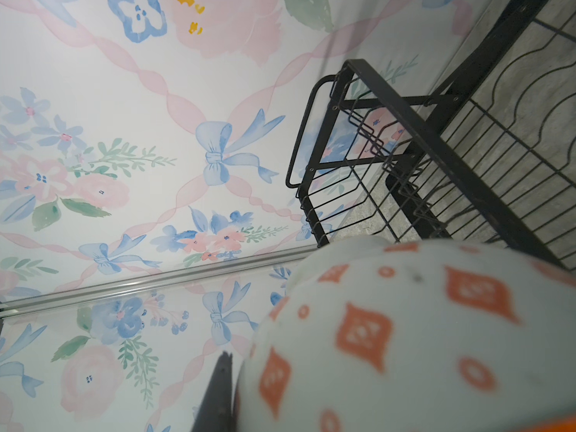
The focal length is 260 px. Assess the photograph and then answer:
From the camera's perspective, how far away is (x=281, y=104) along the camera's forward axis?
43.3cm

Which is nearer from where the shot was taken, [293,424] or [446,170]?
[293,424]

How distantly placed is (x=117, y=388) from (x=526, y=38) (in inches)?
35.50

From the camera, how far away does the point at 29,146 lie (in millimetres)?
325

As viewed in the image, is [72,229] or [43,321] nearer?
[72,229]

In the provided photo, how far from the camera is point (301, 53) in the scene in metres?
0.380

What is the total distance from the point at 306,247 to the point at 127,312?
565 millimetres

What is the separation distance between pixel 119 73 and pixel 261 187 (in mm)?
330

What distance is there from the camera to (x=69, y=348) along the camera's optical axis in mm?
557

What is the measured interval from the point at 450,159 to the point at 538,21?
266mm

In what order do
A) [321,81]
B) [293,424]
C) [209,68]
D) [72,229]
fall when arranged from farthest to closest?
[72,229] > [209,68] > [321,81] > [293,424]

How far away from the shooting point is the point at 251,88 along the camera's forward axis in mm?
391

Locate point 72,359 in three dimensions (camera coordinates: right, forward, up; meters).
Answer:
(-0.531, 0.547, -0.333)

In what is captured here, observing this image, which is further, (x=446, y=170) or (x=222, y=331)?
(x=222, y=331)

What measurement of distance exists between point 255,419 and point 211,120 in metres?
0.412

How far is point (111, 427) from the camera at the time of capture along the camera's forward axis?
19.68 inches

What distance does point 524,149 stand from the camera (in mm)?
383

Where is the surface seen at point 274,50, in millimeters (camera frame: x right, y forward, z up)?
(-22, 364, 213)

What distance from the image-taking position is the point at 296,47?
14.65 inches

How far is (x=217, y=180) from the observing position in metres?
0.511

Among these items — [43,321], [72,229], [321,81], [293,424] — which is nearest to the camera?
[293,424]

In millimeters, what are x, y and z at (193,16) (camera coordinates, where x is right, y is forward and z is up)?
(-113, 297, 221)

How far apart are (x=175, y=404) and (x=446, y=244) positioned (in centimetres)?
70.4
